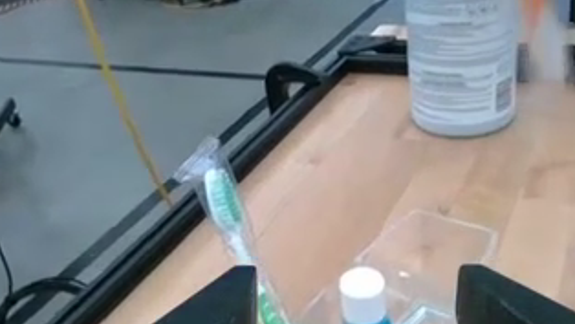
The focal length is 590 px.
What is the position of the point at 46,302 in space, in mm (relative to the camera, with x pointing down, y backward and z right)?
(398, -1669, -679)

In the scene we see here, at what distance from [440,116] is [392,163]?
0.070 m

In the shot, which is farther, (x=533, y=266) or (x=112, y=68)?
(x=112, y=68)

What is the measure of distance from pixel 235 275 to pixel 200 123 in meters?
2.613

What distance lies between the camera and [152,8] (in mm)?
4514

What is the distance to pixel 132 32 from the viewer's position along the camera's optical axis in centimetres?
407.1

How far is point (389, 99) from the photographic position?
683mm

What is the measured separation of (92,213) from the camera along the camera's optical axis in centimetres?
217.1

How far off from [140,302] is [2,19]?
5.051 metres

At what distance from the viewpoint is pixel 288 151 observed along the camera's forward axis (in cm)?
61.7

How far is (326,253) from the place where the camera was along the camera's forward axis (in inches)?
18.27

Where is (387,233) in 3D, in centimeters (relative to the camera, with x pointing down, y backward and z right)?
(5.7, -47.3, 8.0)

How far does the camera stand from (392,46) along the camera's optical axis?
0.775m

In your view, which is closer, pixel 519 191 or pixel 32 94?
pixel 519 191

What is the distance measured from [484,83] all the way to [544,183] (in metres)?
0.112

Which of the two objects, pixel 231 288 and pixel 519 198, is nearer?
pixel 231 288

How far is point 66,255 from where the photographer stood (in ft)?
6.449

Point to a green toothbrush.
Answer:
[260, 286]
